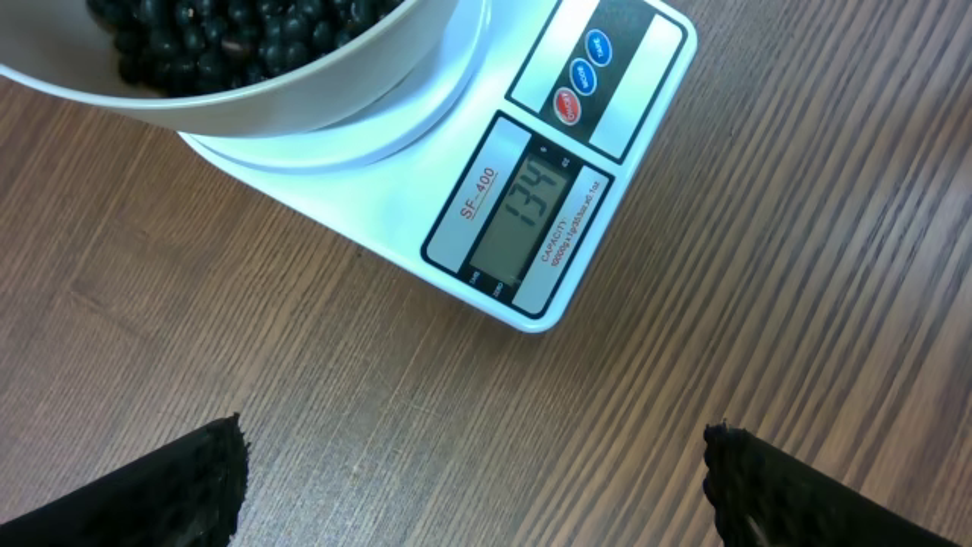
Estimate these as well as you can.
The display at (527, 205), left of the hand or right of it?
That's right.

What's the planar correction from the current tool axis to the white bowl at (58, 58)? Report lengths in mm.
The gripper should go 128 mm to the left and 66 mm up.

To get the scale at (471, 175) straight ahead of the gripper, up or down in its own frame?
In gripper coordinates, pointing straight at the scale at (471, 175) requires the gripper to move up.

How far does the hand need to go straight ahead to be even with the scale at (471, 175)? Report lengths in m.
Roughly 0.125 m.

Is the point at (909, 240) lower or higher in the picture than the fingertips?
In the picture, the point at (909, 240) appears higher than the fingertips.

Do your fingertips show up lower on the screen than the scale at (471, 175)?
Yes.

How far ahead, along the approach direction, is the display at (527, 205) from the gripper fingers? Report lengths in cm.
Roughly 12.2 cm ahead of the tips.

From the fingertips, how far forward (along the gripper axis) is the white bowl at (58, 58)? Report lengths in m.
Around 0.089 m forward.

